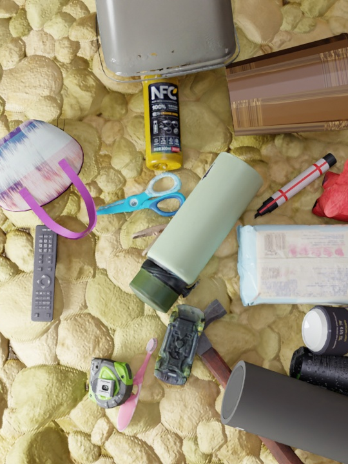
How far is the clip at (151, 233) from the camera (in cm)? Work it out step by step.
Edges: (166, 223), (143, 255)
Actual size across the line of sight ≈ 5.6 cm
Size in pixels = √((166 − 143)² + (255 − 223)²) = 39 px
Focal length ≈ 590 px
Distance = focal length × actual size / size in pixels = 590 × 5.6 / 39 = 84.7 cm
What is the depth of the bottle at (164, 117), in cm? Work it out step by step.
Edges: (159, 74), (163, 171)
Actual size across the line of sight ≈ 14.0 cm
Size in pixels = √((163 − 159)² + (171 − 74)²) = 97 px
Distance = focal length × actual size / size in pixels = 590 × 14.0 / 97 = 85.2 cm
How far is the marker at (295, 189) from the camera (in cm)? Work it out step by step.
Edges: (254, 216), (335, 156)
Actual size across the line of sight ≈ 14.5 cm
Size in pixels = √((335 − 254)² + (216 − 156)²) = 101 px
Distance = focal length × actual size / size in pixels = 590 × 14.5 / 101 = 84.7 cm
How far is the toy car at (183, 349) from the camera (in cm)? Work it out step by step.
Edges: (192, 306), (168, 384)
Actual size across the line of sight ≈ 10.8 cm
Size in pixels = √((192 − 168)² + (384 − 306)²) = 82 px
Distance = focal length × actual size / size in pixels = 590 × 10.8 / 82 = 77.7 cm
